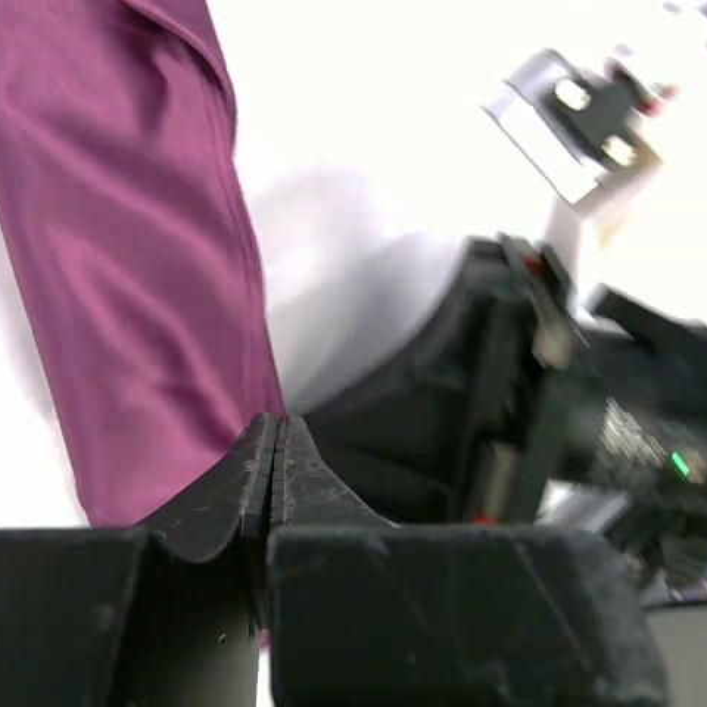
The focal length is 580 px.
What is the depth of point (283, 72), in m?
0.215
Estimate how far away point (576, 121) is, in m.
0.156
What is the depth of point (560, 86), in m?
0.154
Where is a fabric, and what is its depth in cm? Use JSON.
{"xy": [99, 102], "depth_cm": 17.1}
